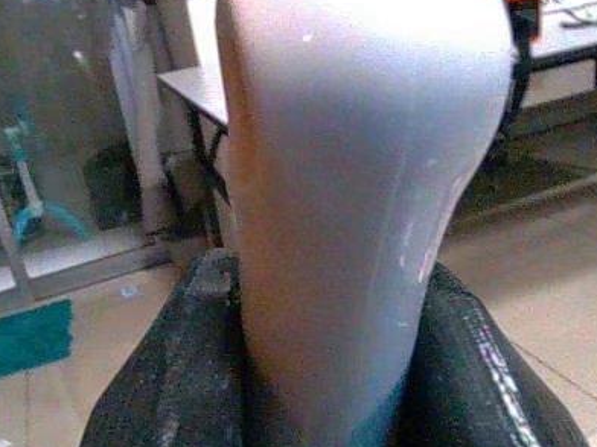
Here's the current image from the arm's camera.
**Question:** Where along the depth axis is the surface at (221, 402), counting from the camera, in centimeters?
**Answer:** 6.2

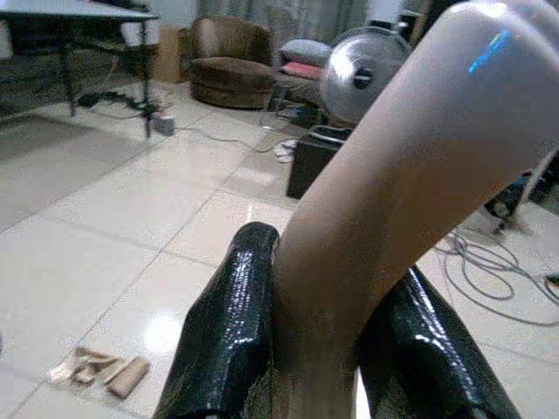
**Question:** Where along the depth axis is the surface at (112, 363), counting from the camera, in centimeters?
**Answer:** 82.1

